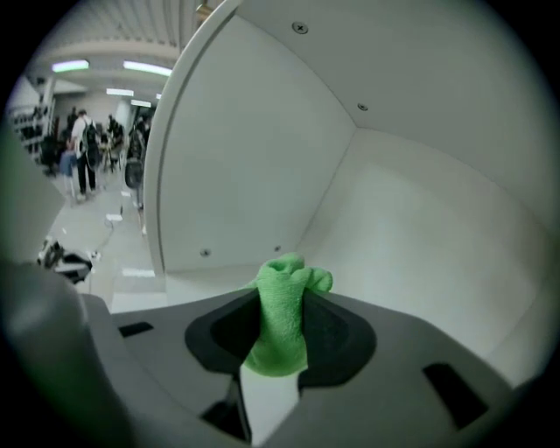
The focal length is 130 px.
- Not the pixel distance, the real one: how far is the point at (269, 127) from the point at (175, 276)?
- They're about 8.8 inches apart.
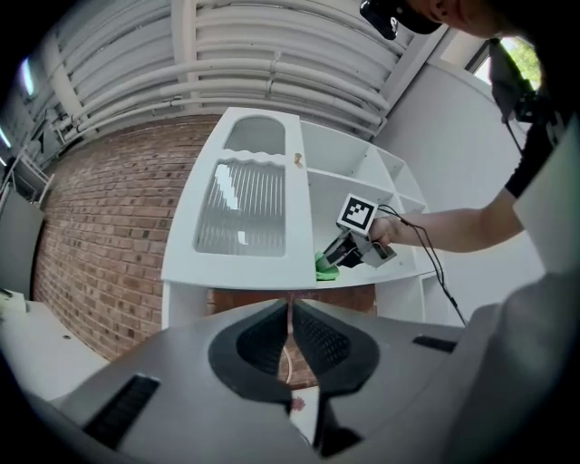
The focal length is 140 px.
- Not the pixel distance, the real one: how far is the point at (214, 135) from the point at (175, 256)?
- They're about 14.6 inches apart.
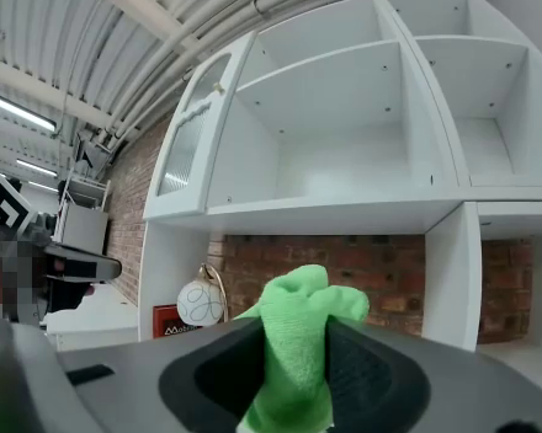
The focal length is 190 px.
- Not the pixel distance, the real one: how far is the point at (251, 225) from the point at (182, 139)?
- They're about 12.7 inches apart.
